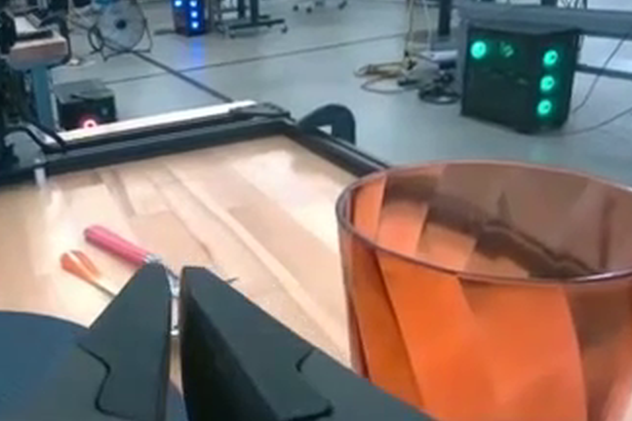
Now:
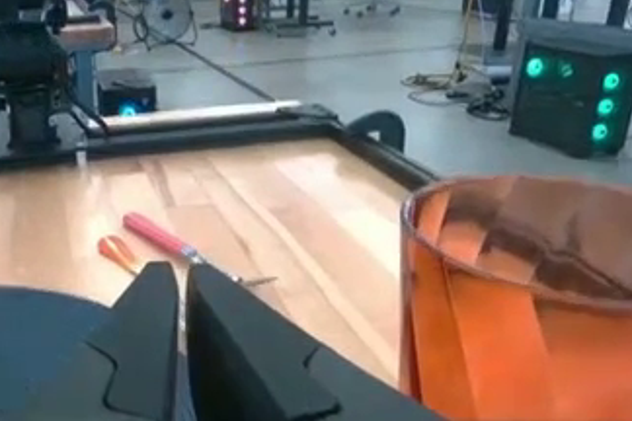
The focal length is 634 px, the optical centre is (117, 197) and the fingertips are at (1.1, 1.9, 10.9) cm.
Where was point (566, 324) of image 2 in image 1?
[496, 302]
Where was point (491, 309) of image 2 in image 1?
[426, 294]
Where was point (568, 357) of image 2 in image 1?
[501, 334]
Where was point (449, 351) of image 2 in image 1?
[391, 340]
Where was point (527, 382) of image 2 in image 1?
[467, 365]
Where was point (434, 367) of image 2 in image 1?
[379, 357]
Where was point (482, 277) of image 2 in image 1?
[415, 264]
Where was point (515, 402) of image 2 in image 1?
[456, 385]
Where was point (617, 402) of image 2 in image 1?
[549, 377]
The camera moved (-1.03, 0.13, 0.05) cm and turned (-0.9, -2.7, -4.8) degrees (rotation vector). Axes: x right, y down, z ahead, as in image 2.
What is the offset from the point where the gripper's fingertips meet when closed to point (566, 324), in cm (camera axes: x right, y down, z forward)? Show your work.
In image 1: (496, 302)
Lens distortion: small
Corrected for the turn = (496, 302) rotated by (0.9, 2.7, 4.8) degrees = (526, 328)
Shift in x = 526 - 566 = -40 px
Pixels from centre = 526 - 117 = 409 px
Depth = (focal length * move right - pixels from centre * move ahead) / shift = (634 * (-1.03) - 409 * 0.05) / (-40) = (-653.02 - 20.45) / (-40) = -673.47 / (-40) = 16.8 cm
Right of the camera ≈ 12.1 cm
Down from the camera ≈ 3.4 cm
From the fingertips = (right, down, depth) - fingertips = (12.1, 3.4, 16.8) - (1.1, 1.9, 10.9) = (11.0, 1.5, 5.9) cm
Would closing now pinch that exact spot? no
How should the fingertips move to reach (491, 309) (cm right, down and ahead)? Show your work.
In image 1: (426, 294)
Lens distortion: small
Corrected for the turn = (426, 294) rotated by (0.9, 2.7, 4.8) degrees = (454, 313)
Shift in x = 454 - 491 = -37 px
Pixels from centre = 454 - 117 = 337 px
Depth = (focal length * move right - pixels from centre * move ahead) / shift = (634 * (-1.03) - 337 * 0.05) / (-37) = (-653.02 - 16.85) / (-37) = -669.87 / (-37) = 18.1 cm
Right of the camera = (x - centre x) * depth / focal length = (491 - 117) * 18.1 / 634 = 10.7 cm
Down from the camera = (y - centre y) * depth / focal length = (309 - 197) * 18.1 / 634 = 3.2 cm
From the fingertips = (right, down, depth) - fingertips = (10.7, 3.2, 18.1) - (1.1, 1.9, 10.9) = (9.6, 1.3, 7.2) cm
Would closing now pinch that exact spot? no
